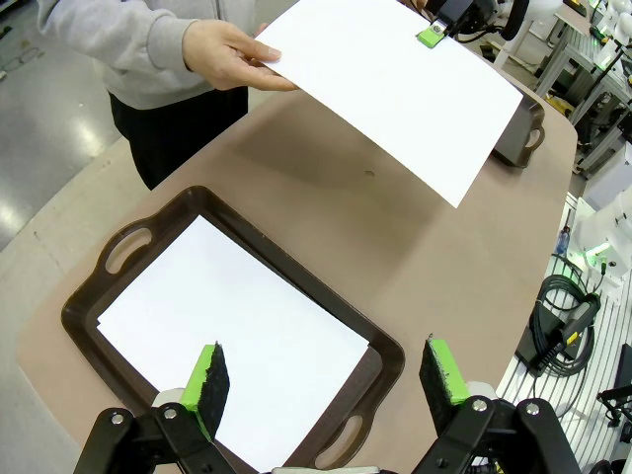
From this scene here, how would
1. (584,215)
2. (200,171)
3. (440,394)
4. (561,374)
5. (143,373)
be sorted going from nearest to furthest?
(440,394)
(143,373)
(200,171)
(561,374)
(584,215)

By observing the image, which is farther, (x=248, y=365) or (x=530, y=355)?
(x=530, y=355)

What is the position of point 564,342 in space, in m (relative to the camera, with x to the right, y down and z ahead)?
(0.510, 0.188, 0.611)

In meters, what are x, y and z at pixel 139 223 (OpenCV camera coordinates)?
(-0.256, -0.041, 0.457)

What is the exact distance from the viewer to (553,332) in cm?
64.2

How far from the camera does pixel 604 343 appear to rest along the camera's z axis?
2.190 feet

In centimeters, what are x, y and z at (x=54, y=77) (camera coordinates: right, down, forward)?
(-177.0, -116.3, 167.5)

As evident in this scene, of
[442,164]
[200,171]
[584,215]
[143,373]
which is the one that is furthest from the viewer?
[584,215]

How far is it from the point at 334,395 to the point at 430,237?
0.28 m

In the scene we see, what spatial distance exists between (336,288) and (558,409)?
0.57 m

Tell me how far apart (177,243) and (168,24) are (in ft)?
0.98

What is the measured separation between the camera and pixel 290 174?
1.817 ft

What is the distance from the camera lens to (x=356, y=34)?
367 millimetres

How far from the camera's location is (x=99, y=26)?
1.122ft

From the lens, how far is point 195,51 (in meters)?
0.35

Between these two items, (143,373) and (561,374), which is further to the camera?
(561,374)

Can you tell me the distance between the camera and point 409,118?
36.2 cm

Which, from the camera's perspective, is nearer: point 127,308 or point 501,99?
point 501,99

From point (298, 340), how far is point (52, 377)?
1.166 ft

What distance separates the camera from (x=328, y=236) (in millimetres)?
518

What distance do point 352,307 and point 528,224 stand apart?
1.299ft

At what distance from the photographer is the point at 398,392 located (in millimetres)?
439

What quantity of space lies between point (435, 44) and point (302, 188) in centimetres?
28.9
